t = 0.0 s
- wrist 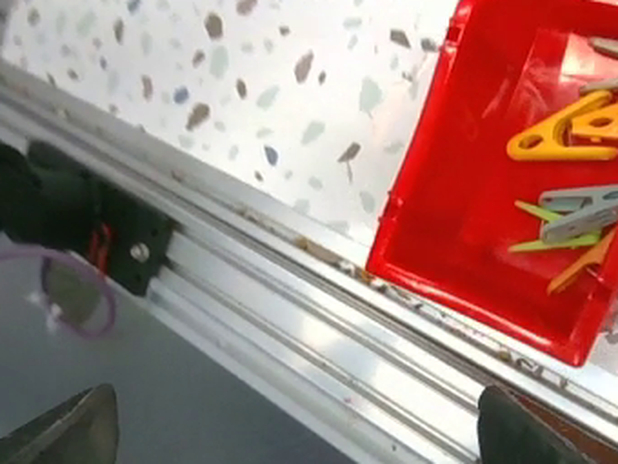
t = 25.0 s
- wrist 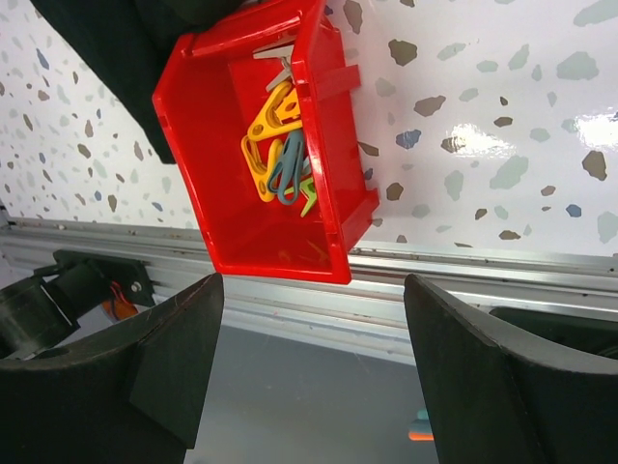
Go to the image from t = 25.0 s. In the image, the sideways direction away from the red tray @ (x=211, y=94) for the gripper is right.
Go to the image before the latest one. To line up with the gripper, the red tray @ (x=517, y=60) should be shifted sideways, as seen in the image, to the left.
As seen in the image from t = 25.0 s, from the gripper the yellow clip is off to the left.
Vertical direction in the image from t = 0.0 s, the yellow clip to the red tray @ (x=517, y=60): up.
